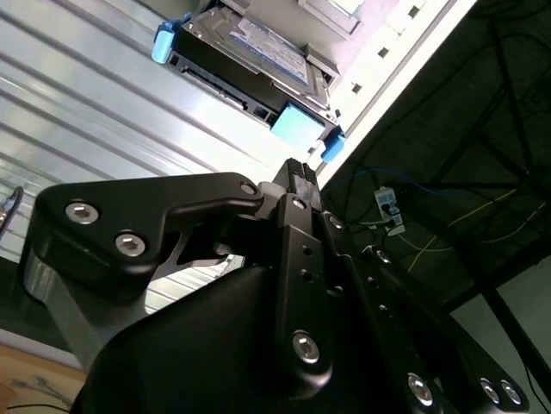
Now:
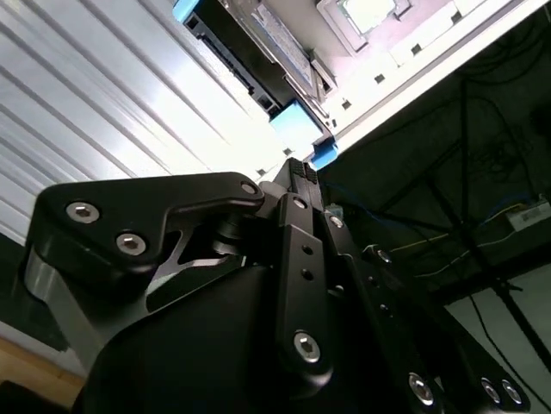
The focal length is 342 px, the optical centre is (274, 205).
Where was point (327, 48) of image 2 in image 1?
[322, 39]
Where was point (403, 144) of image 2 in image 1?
[441, 108]
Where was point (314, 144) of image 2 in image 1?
[320, 139]
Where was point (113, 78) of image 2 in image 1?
[134, 127]
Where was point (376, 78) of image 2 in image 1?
[380, 53]
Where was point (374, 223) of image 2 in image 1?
[431, 196]
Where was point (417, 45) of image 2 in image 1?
[414, 7]
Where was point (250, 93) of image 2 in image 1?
[245, 108]
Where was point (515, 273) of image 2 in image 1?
out of view
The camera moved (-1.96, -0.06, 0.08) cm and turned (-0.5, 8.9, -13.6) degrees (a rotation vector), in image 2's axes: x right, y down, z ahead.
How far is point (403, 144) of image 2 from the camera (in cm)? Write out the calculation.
Same point in image 1: (441, 108)
Lens distortion: small
Without the rotation = (441, 108) rotated by (0.5, -8.9, 13.6) degrees = (397, 145)
Shift in x = 397 - 403 = -6 px, too small to triangulate
Depth: about 124.8 cm
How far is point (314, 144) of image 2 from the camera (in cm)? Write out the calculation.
Same point in image 1: (320, 139)
Lens distortion: small
Without the rotation = (320, 139) rotated by (0.5, -8.9, 13.6) degrees = (282, 143)
Shift in x = 282 - 314 = -32 px
Pixels from centre = 282 - 274 = 8 px
Depth = (focal length * move right - pixels from centre * move ahead) / shift = (342 * (-1.96) - 8 * 0.08) / (-32) = (-670.32 - 0.64) / (-32) = -670.96 / (-32) = 21.0 cm
